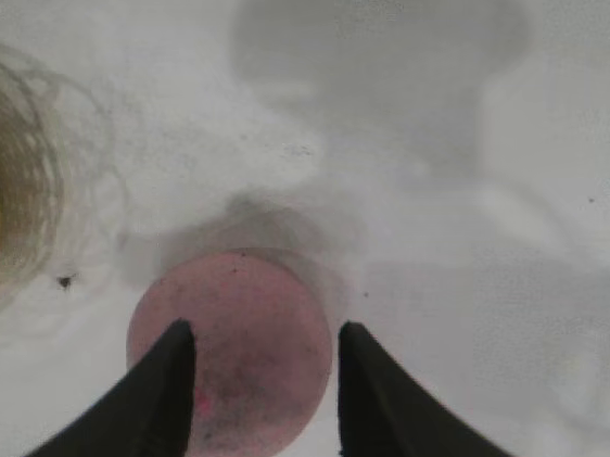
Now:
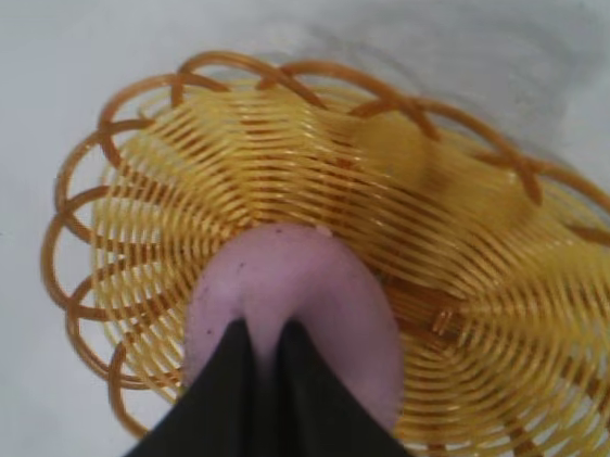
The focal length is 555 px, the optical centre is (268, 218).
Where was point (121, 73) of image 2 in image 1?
out of view
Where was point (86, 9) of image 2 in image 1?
out of view
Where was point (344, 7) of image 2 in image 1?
out of view
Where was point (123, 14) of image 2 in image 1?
out of view
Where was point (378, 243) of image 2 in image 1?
out of view
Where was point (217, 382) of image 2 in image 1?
on the gripper
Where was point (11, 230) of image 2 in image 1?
out of view
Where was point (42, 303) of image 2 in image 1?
out of view
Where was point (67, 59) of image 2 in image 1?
out of view
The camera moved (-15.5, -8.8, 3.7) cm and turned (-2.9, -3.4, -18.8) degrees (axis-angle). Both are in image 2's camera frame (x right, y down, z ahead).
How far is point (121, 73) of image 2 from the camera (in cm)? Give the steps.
Same point in image 1: out of view, so can't triangulate
Estimated depth ≈ 19.4 cm
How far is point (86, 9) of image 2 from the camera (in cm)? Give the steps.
Same point in image 1: out of view, so can't triangulate
Estimated depth ≈ 19.4 cm
